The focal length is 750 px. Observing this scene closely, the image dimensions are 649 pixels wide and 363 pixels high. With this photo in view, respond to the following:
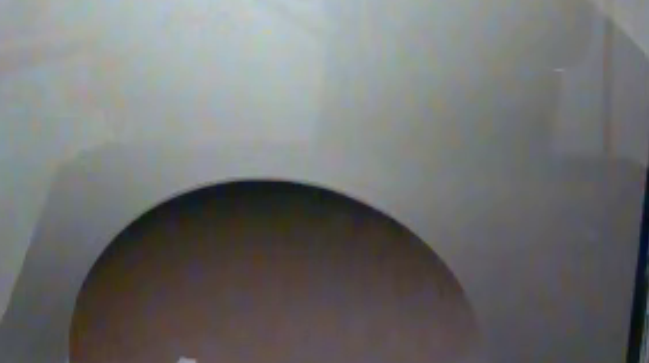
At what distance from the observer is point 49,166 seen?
8.3 cm

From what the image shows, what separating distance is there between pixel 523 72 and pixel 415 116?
12 millimetres

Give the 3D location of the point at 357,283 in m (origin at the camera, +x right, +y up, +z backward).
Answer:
(0.004, -0.012, -0.084)

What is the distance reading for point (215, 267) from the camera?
8.5 cm

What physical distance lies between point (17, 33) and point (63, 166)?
0.01 meters

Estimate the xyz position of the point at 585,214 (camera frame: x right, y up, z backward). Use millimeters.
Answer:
(29, -4, -80)

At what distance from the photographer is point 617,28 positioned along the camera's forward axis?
74 mm

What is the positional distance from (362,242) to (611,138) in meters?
0.03

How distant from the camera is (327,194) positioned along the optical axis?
81 mm

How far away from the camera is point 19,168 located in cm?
8.4

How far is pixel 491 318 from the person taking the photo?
0.08 m

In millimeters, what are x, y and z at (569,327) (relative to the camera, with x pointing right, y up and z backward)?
(28, -17, -84)

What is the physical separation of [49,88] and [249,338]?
0.04m

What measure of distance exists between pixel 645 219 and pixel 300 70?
0.04 meters

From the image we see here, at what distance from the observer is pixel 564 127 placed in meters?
0.08

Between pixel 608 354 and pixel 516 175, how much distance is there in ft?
0.08

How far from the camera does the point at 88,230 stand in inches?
3.35

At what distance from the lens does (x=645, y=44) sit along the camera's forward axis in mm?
74
